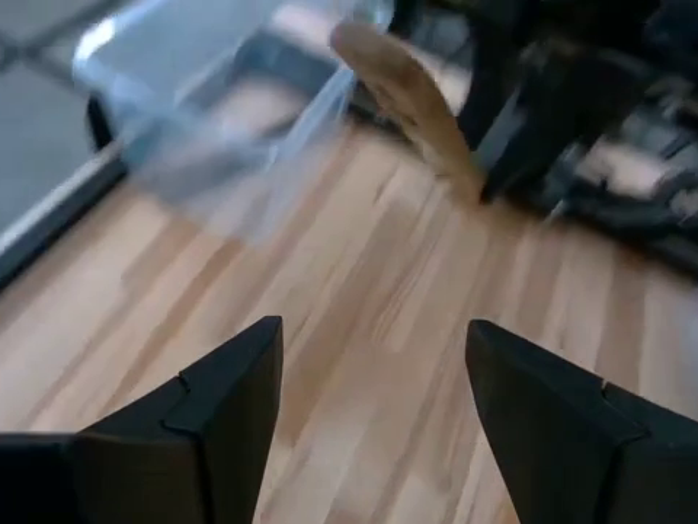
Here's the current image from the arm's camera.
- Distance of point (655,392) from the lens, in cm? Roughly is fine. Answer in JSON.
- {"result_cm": 46}
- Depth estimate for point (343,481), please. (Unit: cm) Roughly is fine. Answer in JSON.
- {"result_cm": 36}
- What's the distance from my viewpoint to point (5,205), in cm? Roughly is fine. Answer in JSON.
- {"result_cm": 138}
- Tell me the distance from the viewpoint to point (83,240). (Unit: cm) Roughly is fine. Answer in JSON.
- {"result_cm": 43}
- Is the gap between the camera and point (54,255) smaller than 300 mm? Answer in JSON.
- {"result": false}
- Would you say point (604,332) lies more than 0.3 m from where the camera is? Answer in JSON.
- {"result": true}
